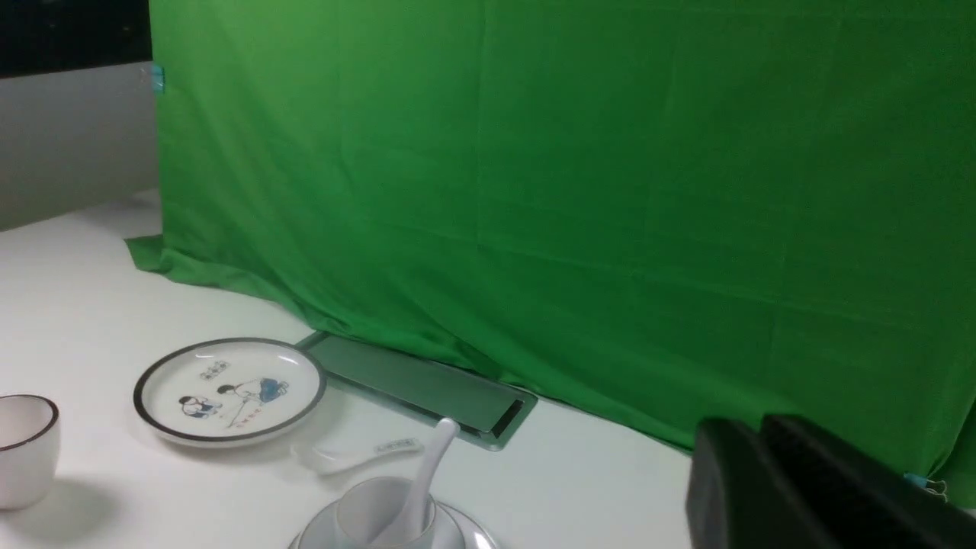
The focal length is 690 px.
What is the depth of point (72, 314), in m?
0.87
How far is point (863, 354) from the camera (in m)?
0.66
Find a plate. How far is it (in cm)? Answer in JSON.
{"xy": [232, 390], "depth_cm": 75.5}
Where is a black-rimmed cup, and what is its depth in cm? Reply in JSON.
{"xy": [28, 412], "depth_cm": 59.9}
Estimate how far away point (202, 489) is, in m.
0.63
